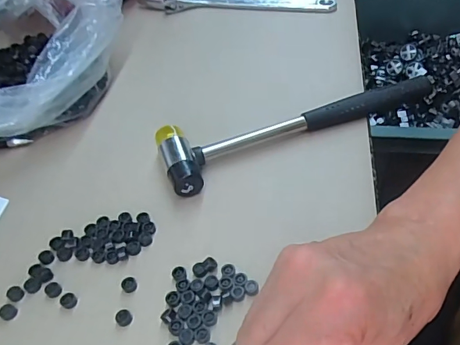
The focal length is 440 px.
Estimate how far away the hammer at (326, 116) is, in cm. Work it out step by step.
Opposite edges: (157, 145), (431, 90)
Physical size across the view ≈ 24.2 cm
Size in the image = √((431 − 157)² + (145 − 90)²) = 279 px
Depth = focal length × physical size / size in the image = 440 × 24.2 / 279 = 38.2 cm
